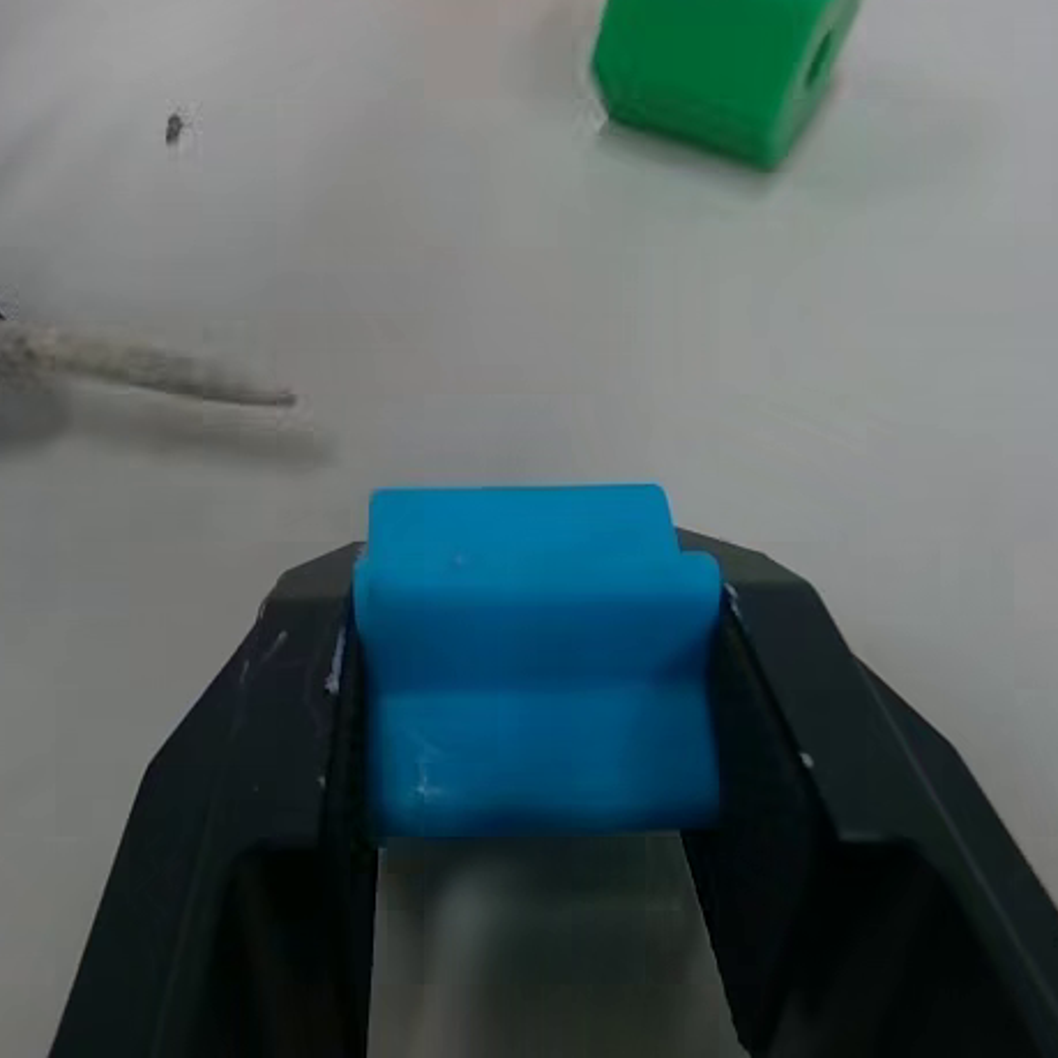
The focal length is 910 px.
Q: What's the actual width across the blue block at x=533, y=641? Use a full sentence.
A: Width-wise, the blue block at x=533, y=641 comes in at 0.028 metres.
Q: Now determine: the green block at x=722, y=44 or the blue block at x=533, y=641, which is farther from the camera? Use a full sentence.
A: Of the green block at x=722, y=44 and the blue block at x=533, y=641, the more remote from the camera is the green block.
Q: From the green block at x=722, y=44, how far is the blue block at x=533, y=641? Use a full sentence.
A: The straight-line distance between the green block at x=722, y=44 and the blue block at x=533, y=641 is 0.100 metres.
